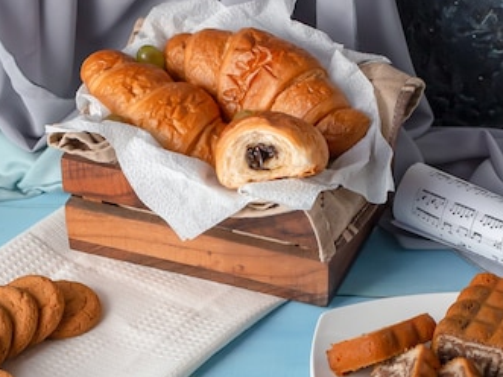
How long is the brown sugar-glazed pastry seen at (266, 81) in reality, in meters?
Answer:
0.176 m
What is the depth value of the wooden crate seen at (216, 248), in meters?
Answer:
1.337 m
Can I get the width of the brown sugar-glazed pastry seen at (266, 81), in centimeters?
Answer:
7.7 cm
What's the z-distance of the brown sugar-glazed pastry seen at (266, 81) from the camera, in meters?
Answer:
1.358 m
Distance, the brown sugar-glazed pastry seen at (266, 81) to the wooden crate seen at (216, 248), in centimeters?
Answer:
14.0 cm
